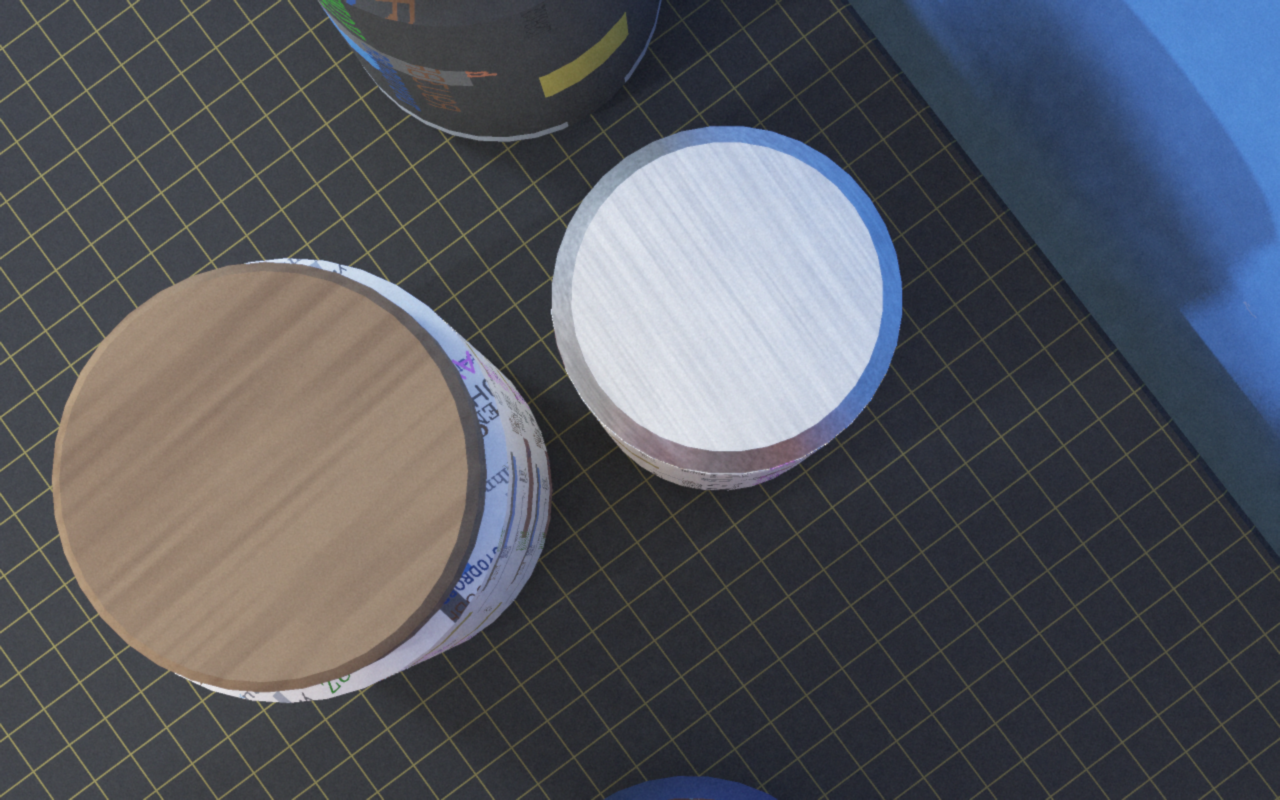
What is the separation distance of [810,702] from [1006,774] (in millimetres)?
51

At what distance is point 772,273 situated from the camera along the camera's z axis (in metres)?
0.343

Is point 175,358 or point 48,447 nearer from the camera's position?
point 175,358

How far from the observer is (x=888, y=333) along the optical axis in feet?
1.126

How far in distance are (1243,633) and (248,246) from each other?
0.268 metres

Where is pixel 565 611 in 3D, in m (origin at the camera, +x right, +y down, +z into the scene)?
(-0.019, 0.053, 0.460)

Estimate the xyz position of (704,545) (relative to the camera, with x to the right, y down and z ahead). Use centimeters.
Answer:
(1.6, 3.6, 46.1)

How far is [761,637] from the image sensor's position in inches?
18.06

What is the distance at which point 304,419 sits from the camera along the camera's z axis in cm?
32.9

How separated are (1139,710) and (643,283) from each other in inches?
7.59

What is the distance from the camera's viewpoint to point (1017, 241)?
1.524ft

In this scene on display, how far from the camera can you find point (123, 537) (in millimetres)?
328

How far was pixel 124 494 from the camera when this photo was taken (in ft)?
1.079

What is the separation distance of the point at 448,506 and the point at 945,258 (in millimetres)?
185

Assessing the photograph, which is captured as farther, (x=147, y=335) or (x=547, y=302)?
(x=547, y=302)

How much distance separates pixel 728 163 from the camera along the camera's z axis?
344mm
